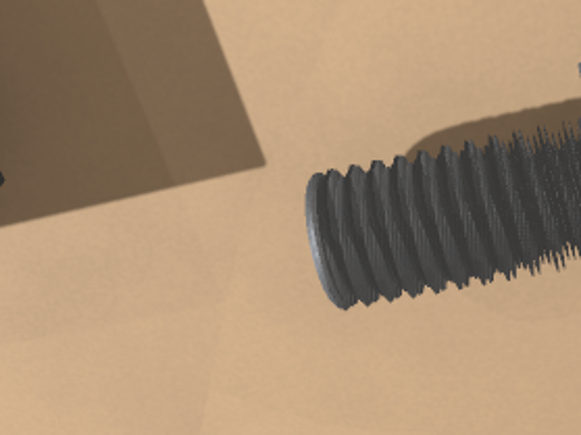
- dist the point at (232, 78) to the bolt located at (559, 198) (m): 0.041
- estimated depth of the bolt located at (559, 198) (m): 0.107
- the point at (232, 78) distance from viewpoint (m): 0.125
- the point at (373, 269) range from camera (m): 0.113
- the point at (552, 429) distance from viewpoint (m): 0.146
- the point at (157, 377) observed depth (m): 0.152
